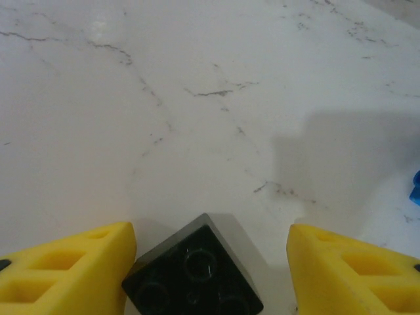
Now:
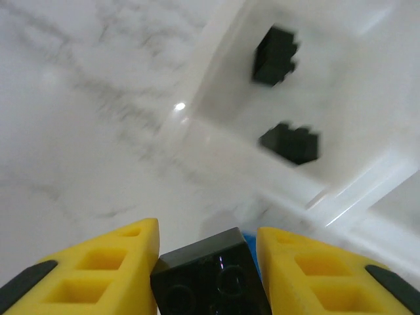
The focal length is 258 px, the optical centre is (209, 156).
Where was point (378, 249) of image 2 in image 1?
out of view
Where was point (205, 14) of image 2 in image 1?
out of view
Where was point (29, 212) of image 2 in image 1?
[88, 85]
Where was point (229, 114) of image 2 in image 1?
out of view
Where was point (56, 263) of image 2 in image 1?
on the gripper
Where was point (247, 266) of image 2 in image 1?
on the gripper
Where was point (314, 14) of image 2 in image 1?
out of view
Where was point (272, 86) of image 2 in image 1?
out of view
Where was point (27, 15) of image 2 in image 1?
out of view
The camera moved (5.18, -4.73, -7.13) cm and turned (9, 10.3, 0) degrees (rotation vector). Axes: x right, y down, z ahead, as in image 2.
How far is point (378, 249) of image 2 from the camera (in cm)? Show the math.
Same point in image 1: out of view, so can't triangulate
Estimated depth ≈ 17.1 cm
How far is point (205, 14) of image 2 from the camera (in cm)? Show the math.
Same point in image 1: out of view, so can't triangulate
Estimated depth ≈ 21.5 cm
